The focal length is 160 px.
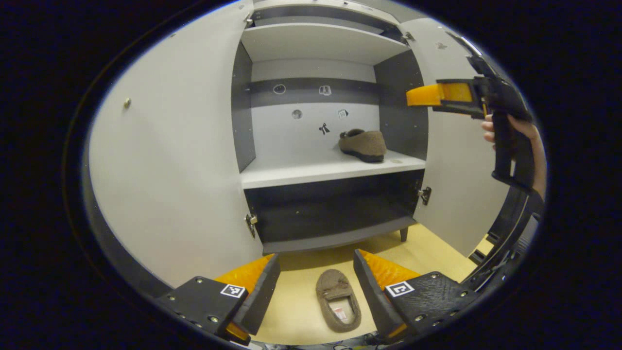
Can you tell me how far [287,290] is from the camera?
0.294 m

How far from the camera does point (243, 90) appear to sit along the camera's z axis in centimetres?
33.4

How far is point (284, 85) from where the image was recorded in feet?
1.431

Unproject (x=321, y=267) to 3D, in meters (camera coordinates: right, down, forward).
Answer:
(0.030, 0.298, 0.378)

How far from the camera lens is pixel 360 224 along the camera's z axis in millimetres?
418

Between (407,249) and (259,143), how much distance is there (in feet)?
2.113

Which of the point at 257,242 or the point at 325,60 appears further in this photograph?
the point at 325,60

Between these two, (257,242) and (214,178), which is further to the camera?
(257,242)

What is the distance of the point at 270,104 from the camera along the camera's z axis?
452 millimetres

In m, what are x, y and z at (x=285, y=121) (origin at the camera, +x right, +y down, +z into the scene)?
(-0.089, -0.210, 0.482)

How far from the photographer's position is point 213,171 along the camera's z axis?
0.173 metres

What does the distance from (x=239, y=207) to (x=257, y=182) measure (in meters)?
0.064

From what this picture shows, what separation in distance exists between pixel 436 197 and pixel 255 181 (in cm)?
45.1

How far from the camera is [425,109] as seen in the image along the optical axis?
304 mm

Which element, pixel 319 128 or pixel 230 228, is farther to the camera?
pixel 319 128

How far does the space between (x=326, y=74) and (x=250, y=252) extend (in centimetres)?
64.3

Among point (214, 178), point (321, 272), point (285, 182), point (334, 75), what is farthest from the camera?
point (334, 75)

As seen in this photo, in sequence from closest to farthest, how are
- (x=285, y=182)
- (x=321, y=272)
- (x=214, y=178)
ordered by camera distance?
1. (x=214, y=178)
2. (x=285, y=182)
3. (x=321, y=272)

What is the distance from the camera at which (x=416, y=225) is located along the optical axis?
49.7cm

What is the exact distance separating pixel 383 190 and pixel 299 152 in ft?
1.243

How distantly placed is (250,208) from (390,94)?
60.3 centimetres

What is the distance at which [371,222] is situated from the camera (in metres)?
0.416

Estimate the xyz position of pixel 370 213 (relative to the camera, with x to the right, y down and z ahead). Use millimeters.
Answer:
(189, 135, 464)
